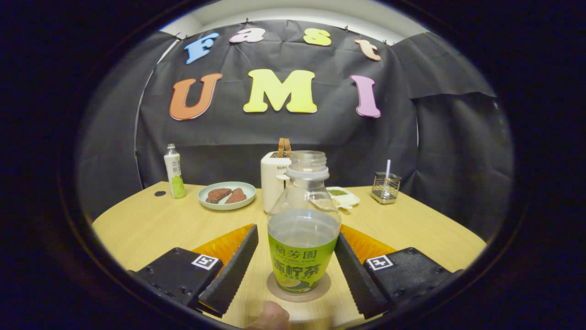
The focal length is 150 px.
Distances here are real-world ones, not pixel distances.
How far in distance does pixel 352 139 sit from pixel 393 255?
67.5 centimetres

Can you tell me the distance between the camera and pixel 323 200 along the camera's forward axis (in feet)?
0.365

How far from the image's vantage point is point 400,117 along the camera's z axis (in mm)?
689

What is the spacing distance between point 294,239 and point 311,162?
6.9 centimetres

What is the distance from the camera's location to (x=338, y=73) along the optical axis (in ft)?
1.996

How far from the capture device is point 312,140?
25.14 inches

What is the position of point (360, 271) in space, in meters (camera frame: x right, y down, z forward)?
(0.039, 0.074, 0.062)

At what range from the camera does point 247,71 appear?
547 mm

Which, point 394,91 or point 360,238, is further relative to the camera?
point 394,91

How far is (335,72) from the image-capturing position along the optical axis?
60.7cm

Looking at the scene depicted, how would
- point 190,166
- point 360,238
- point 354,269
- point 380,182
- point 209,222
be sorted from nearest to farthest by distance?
point 354,269
point 360,238
point 209,222
point 380,182
point 190,166

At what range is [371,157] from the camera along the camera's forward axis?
0.701 metres

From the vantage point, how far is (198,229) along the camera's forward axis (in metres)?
0.246

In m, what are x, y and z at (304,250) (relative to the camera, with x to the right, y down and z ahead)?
(0.005, 0.072, 0.097)

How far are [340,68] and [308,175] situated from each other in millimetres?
836

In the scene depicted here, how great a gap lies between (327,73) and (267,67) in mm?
313

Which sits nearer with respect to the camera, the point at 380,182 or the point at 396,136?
the point at 380,182

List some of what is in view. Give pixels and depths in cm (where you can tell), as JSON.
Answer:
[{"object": "small white dish", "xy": [343, 199], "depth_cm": 43.2}, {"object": "uncapped clear bottle", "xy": [303, 229]}, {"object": "wooden table", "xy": [151, 224]}, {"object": "white toaster", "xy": [274, 185], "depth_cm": 33.5}, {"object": "small white-and-green bottle", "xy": [174, 172], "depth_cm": 35.7}, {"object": "wire holder", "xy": [385, 187]}]
